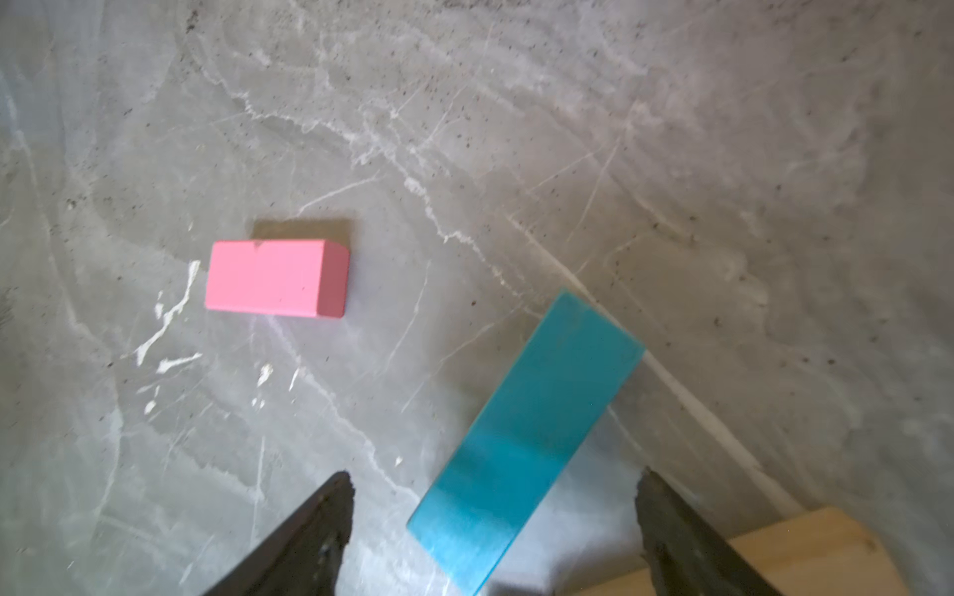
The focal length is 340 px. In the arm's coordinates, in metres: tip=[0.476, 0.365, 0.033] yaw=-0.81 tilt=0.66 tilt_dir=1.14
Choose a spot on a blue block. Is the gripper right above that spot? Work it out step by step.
Blue block: pixel (526, 439)
Going straight down, the gripper lands at: (494, 484)
Error right in the picture ≈ 0.010 m
Error up in the picture ≈ 0.012 m
Picture right, in the arm's axes = (cos(yaw), sin(yaw)) = (cos(-0.81), sin(-0.81)) = (0.689, -0.724)
Picture up, in the arm's axes = (-sin(yaw), cos(yaw)) = (0.724, 0.689)
Move = error right × picture right + error up × picture up = 0.010 × (0.689, -0.724) + 0.012 × (0.724, 0.689) = (0.016, 0.001) m
New position = tip + move = (0.476, 0.365) + (0.016, 0.001) = (0.492, 0.366) m
Length of the move = √(0.016² + 0.001²) = 0.016 m
Lined up (within 0.02 m)? 0.016 < 0.02, so yes
